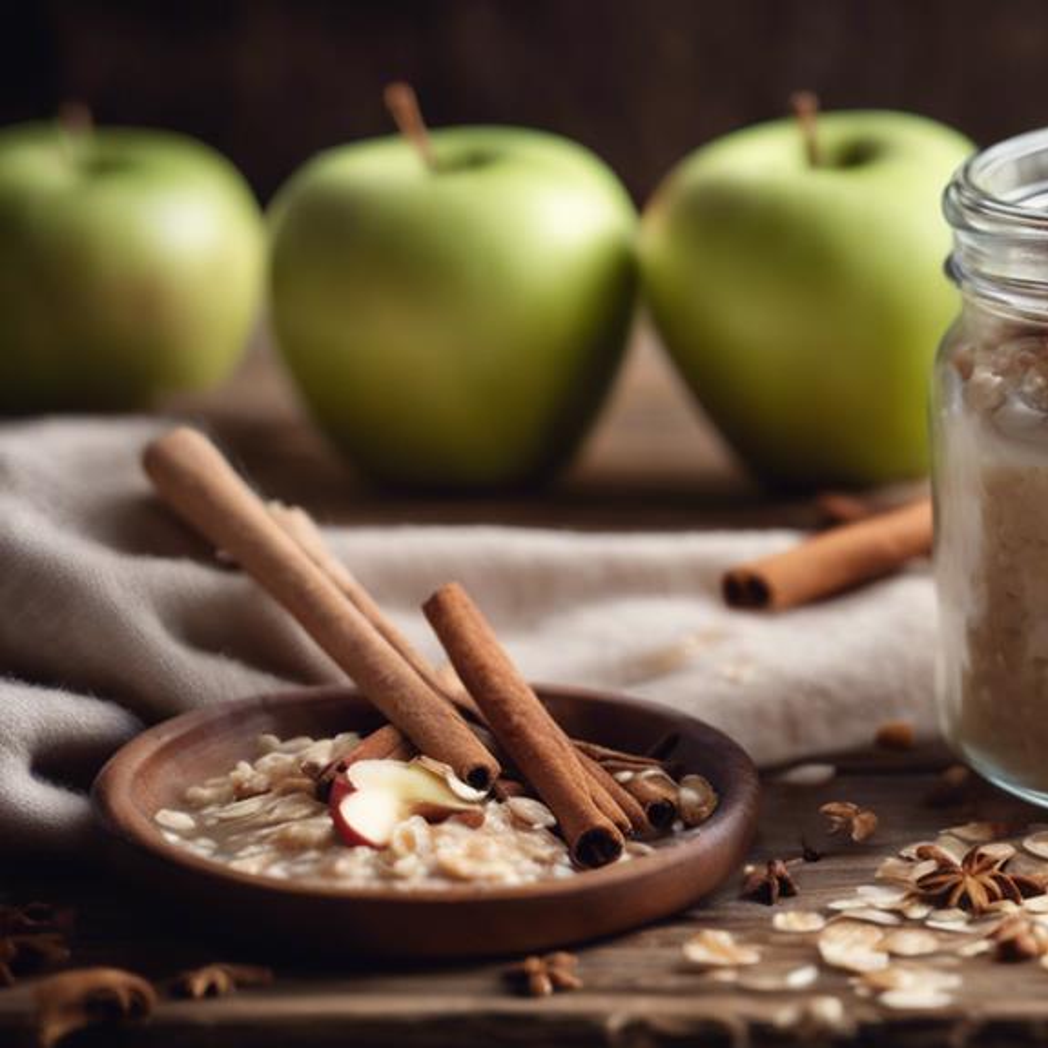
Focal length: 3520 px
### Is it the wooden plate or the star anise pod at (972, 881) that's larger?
The bigger one is the wooden plate.

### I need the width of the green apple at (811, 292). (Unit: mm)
That'd be about 79 mm.

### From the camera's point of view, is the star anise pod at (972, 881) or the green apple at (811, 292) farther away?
I think the green apple.

